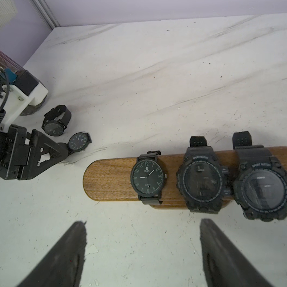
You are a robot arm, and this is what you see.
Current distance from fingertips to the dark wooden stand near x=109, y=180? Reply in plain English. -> My estimate: 0.140 m.
